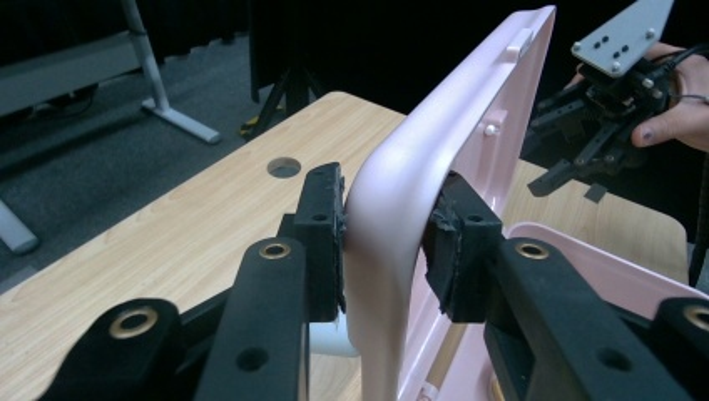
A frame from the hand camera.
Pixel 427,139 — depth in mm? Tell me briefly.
99 mm or so.
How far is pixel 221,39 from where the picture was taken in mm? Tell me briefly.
Depth: 2282 mm.
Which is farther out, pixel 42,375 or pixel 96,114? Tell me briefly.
Pixel 96,114 is further.
